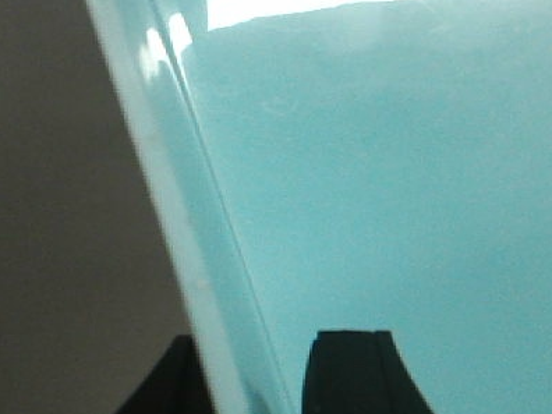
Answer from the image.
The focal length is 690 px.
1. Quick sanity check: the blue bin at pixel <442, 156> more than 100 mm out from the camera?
yes
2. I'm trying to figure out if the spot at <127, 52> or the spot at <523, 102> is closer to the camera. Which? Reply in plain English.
The spot at <127, 52> sits closer.
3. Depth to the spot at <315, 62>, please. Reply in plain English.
That's 196 mm.
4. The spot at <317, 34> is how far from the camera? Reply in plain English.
It's about 195 mm away.
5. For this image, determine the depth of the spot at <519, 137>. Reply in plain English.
Approximately 204 mm.
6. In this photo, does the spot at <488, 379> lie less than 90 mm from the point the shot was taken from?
no
